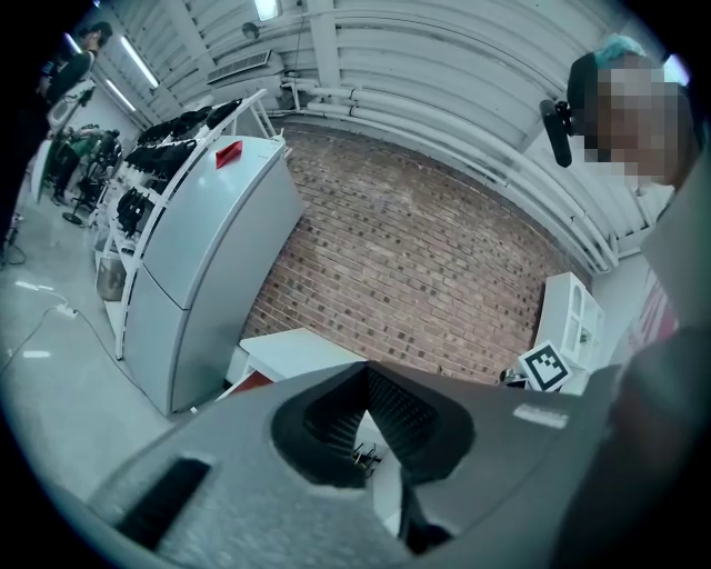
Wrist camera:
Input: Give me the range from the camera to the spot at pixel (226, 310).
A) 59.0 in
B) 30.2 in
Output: B
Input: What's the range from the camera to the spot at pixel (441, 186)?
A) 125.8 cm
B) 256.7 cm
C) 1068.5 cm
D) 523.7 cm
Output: A
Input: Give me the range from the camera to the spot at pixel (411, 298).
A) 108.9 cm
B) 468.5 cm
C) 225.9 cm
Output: A
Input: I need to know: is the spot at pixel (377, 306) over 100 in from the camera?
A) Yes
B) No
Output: B
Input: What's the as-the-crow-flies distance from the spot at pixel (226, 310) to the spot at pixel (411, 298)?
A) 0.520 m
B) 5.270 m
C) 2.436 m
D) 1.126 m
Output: D
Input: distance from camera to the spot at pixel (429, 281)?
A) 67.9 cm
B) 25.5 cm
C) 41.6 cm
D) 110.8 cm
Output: D
